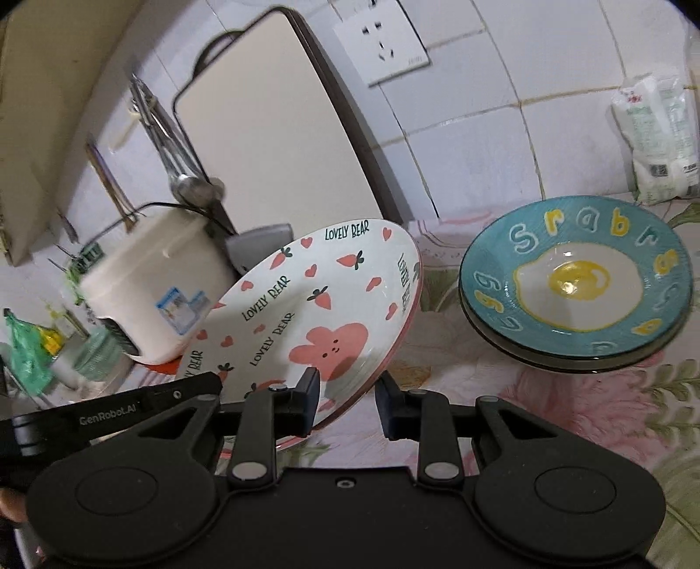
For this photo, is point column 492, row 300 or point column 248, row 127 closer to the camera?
point column 492, row 300
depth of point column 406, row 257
18.2 cm
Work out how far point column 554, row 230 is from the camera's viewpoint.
25.7 cm
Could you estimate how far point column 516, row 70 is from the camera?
25.1 cm
